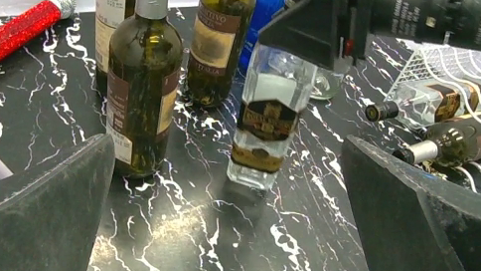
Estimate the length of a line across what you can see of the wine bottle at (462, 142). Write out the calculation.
Actual span ≈ 6.9 cm
Edge pixels: (455, 117), (468, 160)
Span in the image = √((468 − 455)² + (160 − 117)²) = 45 px
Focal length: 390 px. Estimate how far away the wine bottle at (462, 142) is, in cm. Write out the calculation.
Depth = focal length × actual span ÷ span in the image = 390 × 6.9 ÷ 45 = 59.8 cm
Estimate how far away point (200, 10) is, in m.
0.514
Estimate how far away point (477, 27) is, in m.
0.261
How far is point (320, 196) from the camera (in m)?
0.536
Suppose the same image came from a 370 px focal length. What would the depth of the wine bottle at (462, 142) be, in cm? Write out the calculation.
Depth = focal length × actual span ÷ span in the image = 370 × 6.9 ÷ 45 = 56.7 cm
